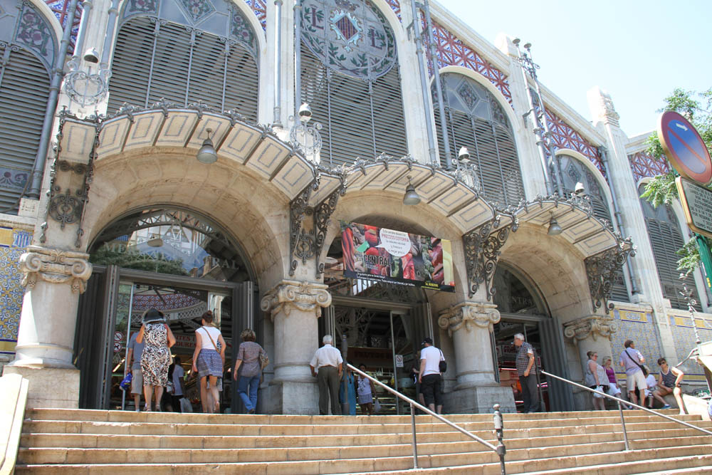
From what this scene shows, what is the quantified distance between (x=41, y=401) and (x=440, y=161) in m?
10.1

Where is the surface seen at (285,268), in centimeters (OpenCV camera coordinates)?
(-129, 57, 1088)

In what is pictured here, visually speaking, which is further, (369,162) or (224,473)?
(369,162)

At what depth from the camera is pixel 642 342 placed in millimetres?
16359

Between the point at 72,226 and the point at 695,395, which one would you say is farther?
the point at 695,395

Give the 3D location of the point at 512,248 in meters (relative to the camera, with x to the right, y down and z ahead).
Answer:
(3.83, 0.26, 14.70)

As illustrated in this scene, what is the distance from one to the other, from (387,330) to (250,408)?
227 inches

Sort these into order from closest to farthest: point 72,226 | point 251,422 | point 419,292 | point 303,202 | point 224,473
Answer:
point 224,473
point 251,422
point 72,226
point 303,202
point 419,292

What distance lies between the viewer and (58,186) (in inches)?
361

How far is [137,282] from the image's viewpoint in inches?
428

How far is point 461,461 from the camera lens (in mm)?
7324

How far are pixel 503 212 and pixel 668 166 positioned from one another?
11.2m

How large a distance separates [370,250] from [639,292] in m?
9.75

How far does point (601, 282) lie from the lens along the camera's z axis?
49.3 ft

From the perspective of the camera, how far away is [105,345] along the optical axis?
9.84 metres

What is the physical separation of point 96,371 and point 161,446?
3945 mm

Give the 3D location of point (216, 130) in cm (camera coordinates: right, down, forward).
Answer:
(-231, -176, 988)

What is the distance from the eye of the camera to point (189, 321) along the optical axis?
38.6 feet

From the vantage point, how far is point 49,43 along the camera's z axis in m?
10.9

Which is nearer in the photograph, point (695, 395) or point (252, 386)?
point (252, 386)

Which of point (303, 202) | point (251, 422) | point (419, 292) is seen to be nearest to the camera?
point (251, 422)

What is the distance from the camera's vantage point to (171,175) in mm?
10539

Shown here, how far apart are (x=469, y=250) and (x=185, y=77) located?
6973 mm
